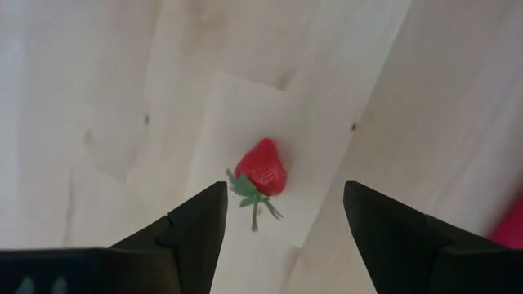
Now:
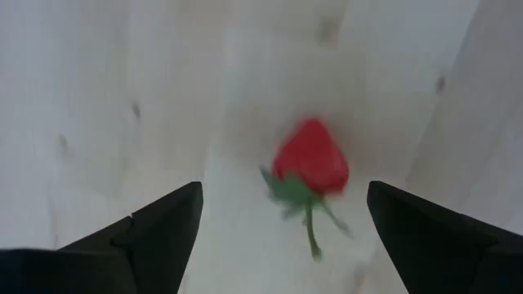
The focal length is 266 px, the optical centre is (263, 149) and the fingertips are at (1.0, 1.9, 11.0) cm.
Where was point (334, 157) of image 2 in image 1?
[276, 169]
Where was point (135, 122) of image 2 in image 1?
[144, 127]
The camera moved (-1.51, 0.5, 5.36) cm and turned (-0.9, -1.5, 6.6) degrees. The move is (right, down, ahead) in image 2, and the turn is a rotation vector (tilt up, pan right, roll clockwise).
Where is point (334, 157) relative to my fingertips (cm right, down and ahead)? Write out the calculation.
Same point in image 1: (276, 169)
Lens distortion: small
Corrected for the turn = (276, 169) rotated by (0.9, 1.5, -6.6) degrees = (285, 163)
Disparity in x = 285 - 334 = -49 px
Pixels from centre = 285 - 263 = 22 px
Depth = (focal length * move right - pixels from centre * move ahead) / disparity = (266 * (-1.51) - 22 * 5.36) / (-49) = (-401.66 - 117.92) / (-49) = -519.58 / (-49) = 10.6 cm
Right of the camera = (x - centre x) * depth / focal length = (334 - 263) * 10.6 / 266 = 2.8 cm
Down from the camera = (y - centre y) * depth / focal length = (157 - 149) * 10.6 / 266 = 0.3 cm
Offset = (right, down, depth) - fingertips = (2.8, 0.3, 10.6) - (1.0, 1.9, 11.0) = (1.8, -1.6, -0.4) cm
Between the fingers? maybe
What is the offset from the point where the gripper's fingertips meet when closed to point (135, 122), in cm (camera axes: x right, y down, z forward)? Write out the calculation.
Same point in image 1: (144, 127)
Lens distortion: small
Corrected for the turn = (144, 127) rotated by (0.9, 1.5, -6.6) degrees = (150, 136)
Disparity in x = 150 - 135 = 15 px
Pixels from centre = 150 - 263 = -113 px
Depth = (focal length * move right - pixels from centre * move ahead) / disparity = (266 * (-1.51) - (-113) * 5.36) / 15 = (-401.66 - (-605.68)) / 15 = 204.02 / 15 = 13.6 cm
Right of the camera = (x - centre x) * depth / focal length = (135 - 263) * 13.6 / 266 = -6.5 cm
Down from the camera = (y - centre y) * depth / focal length = (122 - 149) * 13.6 / 266 = -1.4 cm
Offset = (right, down, depth) - fingertips = (-6.5, -1.4, 13.6) - (1.0, 1.9, 11.0) = (-7.5, -3.3, 2.6) cm
Between the fingers? no
